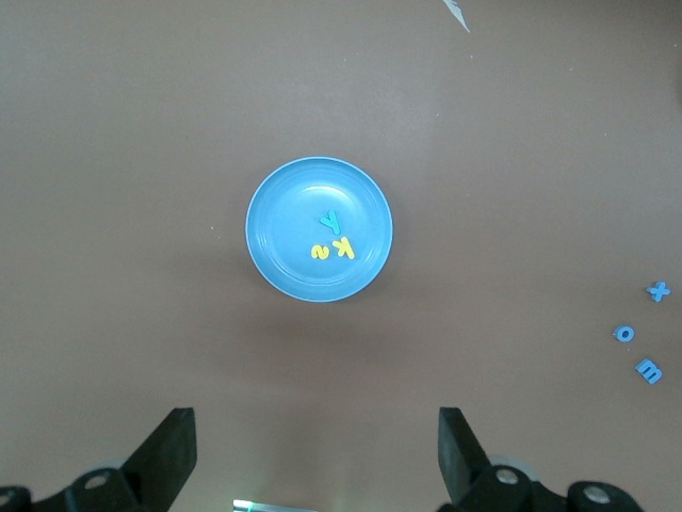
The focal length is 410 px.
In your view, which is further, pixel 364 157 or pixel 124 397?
pixel 124 397

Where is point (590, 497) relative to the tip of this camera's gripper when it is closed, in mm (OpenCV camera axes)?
(67, -8, -70)

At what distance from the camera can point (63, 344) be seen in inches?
24.05

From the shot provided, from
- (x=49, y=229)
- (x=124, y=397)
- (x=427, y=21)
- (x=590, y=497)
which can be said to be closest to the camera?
(x=590, y=497)

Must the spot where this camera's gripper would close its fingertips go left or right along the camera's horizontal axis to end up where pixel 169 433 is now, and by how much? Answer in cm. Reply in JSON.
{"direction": "left", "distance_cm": 4.4}

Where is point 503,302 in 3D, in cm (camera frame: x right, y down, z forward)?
(23.4, 6.1, 60.7)

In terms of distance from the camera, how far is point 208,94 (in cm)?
54.4

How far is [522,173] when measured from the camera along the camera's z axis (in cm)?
57.0

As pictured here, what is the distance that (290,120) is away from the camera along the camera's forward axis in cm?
55.2

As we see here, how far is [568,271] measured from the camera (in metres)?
0.599

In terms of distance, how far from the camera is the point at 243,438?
2.116 feet

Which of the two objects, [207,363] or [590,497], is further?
[207,363]

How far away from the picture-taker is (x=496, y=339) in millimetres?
618

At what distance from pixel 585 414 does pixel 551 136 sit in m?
0.433

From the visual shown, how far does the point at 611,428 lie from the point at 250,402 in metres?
0.571

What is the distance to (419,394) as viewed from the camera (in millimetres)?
634

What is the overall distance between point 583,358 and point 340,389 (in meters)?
0.375

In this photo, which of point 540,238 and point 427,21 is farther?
point 540,238

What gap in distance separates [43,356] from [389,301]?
1.723ft

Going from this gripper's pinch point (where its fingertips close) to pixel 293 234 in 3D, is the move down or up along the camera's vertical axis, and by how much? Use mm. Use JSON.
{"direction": "up", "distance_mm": 99}

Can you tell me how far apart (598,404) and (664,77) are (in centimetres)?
48.1

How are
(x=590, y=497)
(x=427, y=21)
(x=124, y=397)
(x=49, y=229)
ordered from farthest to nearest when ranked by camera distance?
(x=124, y=397) → (x=49, y=229) → (x=427, y=21) → (x=590, y=497)

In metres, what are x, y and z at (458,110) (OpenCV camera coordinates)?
(0.154, -0.202, 0.553)

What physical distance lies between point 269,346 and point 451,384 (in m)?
0.284

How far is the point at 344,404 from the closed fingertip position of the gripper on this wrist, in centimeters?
49.8

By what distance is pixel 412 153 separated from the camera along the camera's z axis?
56.3 cm

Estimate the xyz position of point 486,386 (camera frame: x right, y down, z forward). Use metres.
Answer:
(0.219, 0.194, 0.633)
